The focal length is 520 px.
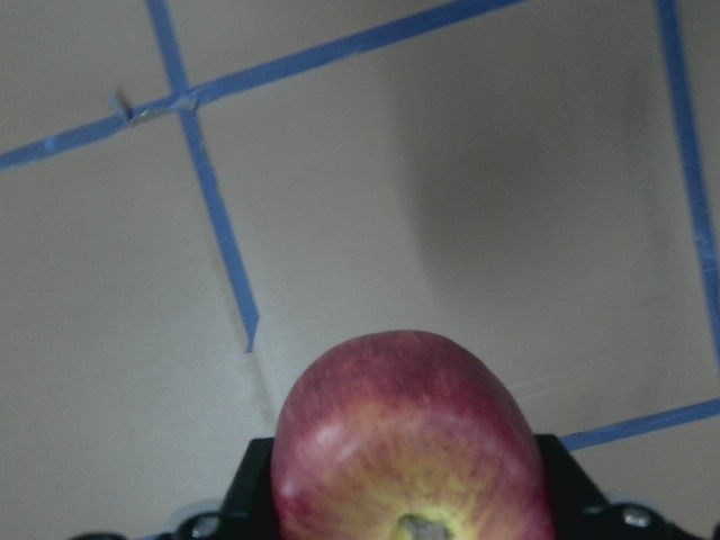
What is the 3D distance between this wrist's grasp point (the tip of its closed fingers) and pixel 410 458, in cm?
4.2

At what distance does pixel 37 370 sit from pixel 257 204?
0.542 feet

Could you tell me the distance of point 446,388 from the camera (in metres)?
0.130

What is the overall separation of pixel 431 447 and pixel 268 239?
0.186 metres

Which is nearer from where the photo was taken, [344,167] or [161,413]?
[344,167]

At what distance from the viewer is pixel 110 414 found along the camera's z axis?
0.307 meters

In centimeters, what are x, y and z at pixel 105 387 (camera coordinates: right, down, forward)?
(-15.0, 6.9, 30.5)

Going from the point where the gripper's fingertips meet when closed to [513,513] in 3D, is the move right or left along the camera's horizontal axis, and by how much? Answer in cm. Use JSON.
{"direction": "right", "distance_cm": 2.3}

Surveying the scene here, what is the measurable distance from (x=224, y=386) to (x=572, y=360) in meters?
0.195

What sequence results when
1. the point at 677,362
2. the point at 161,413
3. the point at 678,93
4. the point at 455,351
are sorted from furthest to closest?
the point at 161,413 → the point at 677,362 → the point at 678,93 → the point at 455,351

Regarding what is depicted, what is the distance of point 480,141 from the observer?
270 millimetres

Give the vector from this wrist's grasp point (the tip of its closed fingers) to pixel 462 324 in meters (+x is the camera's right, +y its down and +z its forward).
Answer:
(0.043, -0.028, 0.126)

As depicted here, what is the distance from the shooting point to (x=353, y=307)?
0.288m

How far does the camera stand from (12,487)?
1.048 feet

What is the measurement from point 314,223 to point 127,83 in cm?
12.2

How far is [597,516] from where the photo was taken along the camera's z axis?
11.0 cm

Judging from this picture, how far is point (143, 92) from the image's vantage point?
27.5 cm

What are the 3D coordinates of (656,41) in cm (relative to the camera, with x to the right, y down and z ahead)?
(14.5, -11.3, 25.6)

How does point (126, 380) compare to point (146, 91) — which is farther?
point (126, 380)

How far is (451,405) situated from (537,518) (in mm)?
32

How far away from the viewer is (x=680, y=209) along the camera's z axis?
27.0cm

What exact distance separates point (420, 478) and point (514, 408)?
0.124 feet

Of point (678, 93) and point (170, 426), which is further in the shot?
point (170, 426)

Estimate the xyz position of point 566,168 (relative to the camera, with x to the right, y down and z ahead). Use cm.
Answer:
(10.5, -5.2, 26.9)

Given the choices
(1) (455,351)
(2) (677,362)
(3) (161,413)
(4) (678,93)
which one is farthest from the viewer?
(3) (161,413)

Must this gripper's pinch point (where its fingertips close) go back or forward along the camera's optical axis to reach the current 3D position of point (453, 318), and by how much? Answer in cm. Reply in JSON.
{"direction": "forward", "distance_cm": 12.6}

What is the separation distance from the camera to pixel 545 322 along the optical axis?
0.931 feet
